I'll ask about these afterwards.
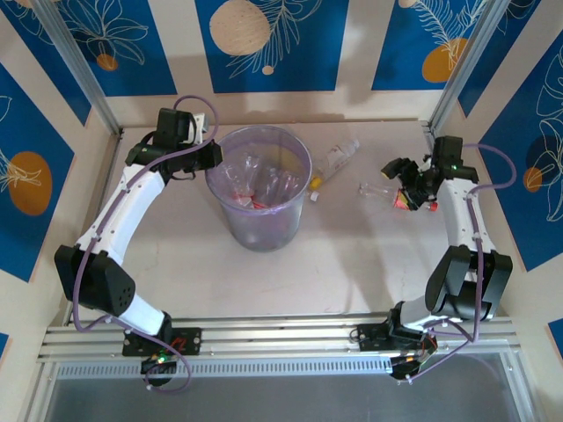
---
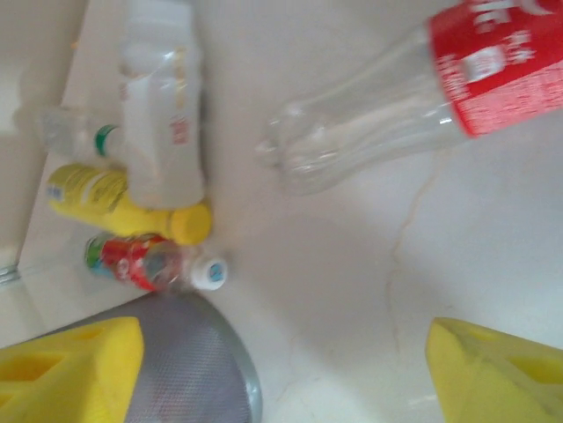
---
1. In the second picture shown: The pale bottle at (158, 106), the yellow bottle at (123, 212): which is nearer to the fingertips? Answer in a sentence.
That would be the pale bottle.
